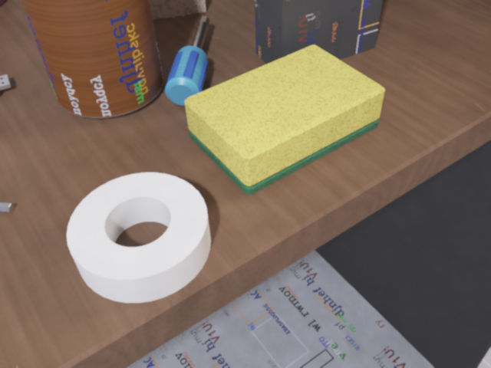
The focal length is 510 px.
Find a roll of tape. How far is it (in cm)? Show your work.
Position in the image: (145, 263)
Edge pixels: (74, 259), (207, 215)
Apparent size = sqrt((207 - 74)^2 + (259 - 215)^2) = 140 px
True size ≈ 6.4 cm
Distance from the camera = focal length * true size / apparent size = 510 * 6.4 / 140 = 23.3 cm
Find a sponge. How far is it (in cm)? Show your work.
Position in the image: (282, 116)
Edge pixels: (205, 153), (358, 72)
Apparent size = sqrt((358 - 205)^2 + (153 - 72)^2) = 173 px
True size ≈ 10.5 cm
Distance from the camera = focal length * true size / apparent size = 510 * 10.5 / 173 = 31.0 cm
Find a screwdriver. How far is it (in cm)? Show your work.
Position in the image: (189, 68)
Edge pixels: (176, 55), (208, 65)
Apparent size = sqrt((208 - 176)^2 + (65 - 55)^2) = 34 px
True size ≈ 2.2 cm
Distance from the camera = focal length * true size / apparent size = 510 * 2.2 / 34 = 33.0 cm
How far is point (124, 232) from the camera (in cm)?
26.6
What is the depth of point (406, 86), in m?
0.348
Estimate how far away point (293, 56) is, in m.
0.325
